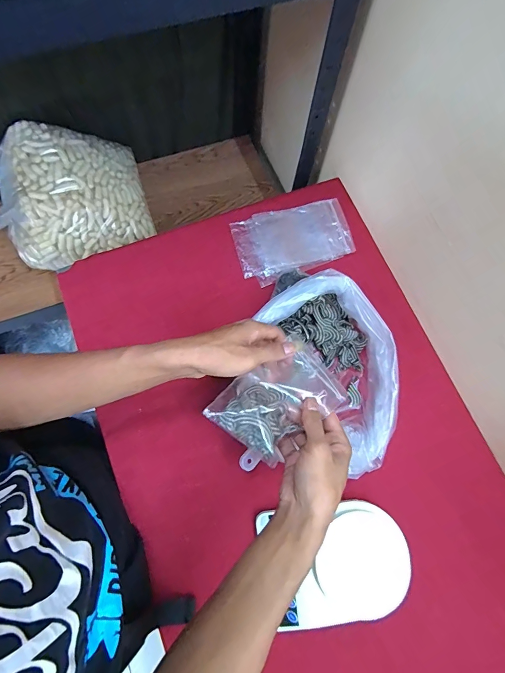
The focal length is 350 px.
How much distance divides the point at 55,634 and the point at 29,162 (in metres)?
0.668

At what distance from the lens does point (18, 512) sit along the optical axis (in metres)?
0.249

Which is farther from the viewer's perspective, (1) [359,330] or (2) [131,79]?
(2) [131,79]

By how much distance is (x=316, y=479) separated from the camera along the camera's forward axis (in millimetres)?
323

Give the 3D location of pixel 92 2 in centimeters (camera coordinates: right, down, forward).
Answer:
(-14.4, -30.2, 31.3)

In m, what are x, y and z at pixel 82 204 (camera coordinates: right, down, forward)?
(-0.301, -0.233, 0.611)

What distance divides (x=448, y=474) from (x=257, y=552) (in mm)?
513

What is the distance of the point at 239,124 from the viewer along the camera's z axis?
2.829ft

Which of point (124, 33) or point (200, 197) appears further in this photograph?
point (200, 197)

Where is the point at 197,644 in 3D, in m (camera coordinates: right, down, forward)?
(-0.047, 0.263, 0.296)

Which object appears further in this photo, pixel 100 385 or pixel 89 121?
pixel 89 121

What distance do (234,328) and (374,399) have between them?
241 mm

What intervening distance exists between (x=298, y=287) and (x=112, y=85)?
1.763 feet

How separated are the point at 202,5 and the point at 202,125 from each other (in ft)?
1.674

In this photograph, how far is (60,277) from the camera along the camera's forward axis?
1.782ft

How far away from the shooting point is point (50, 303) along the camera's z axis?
29.22 inches

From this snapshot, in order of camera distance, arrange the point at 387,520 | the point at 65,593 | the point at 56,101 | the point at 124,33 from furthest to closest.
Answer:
the point at 56,101 > the point at 387,520 > the point at 124,33 > the point at 65,593

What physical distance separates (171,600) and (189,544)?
6.0 centimetres

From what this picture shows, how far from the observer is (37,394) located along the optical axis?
324mm

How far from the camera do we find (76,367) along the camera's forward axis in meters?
0.334

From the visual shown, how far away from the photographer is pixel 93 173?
2.059 feet

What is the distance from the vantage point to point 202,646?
29.3 centimetres

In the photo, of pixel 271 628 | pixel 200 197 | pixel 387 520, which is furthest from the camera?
pixel 200 197
